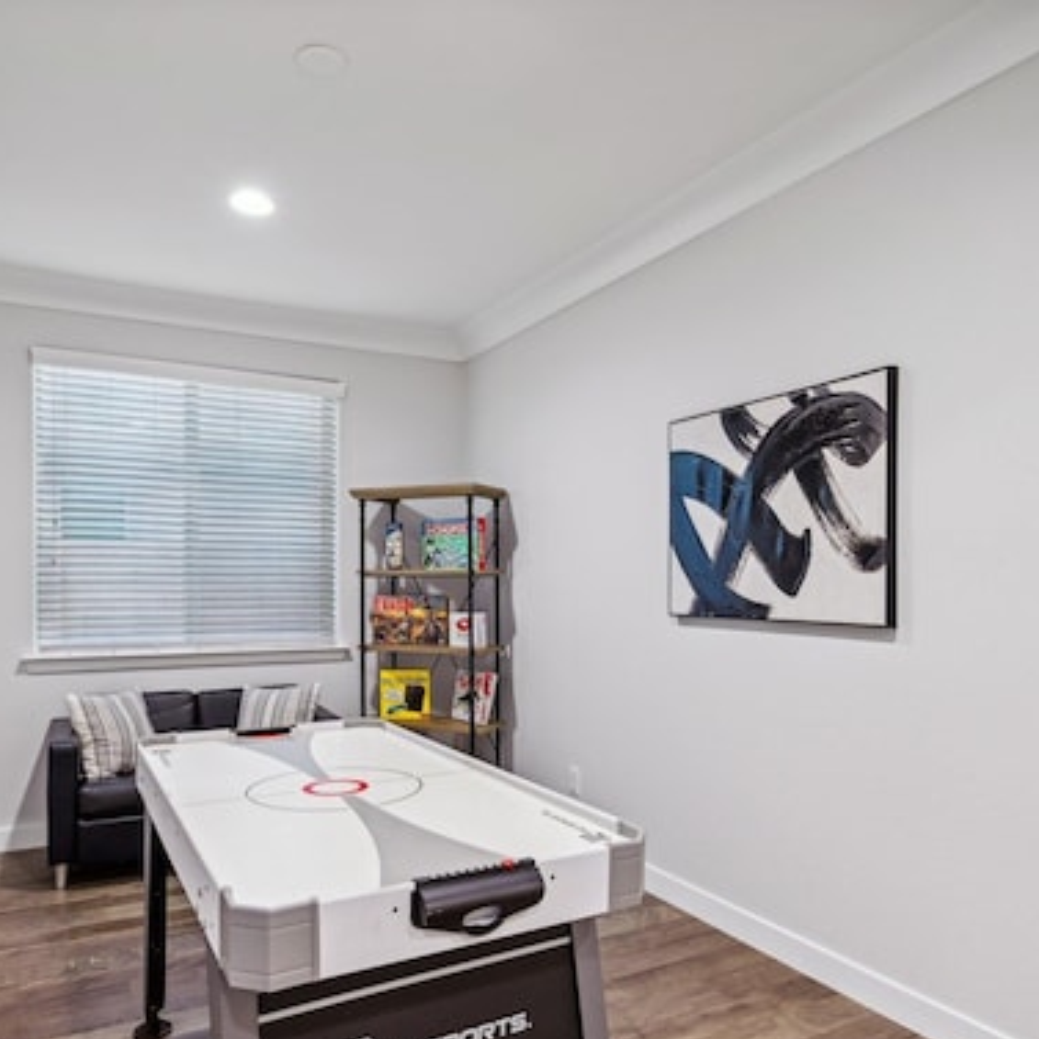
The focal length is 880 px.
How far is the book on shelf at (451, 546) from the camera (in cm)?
455.9
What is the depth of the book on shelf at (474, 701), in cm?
446.5
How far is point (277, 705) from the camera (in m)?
4.199
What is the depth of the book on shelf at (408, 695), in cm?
453.5
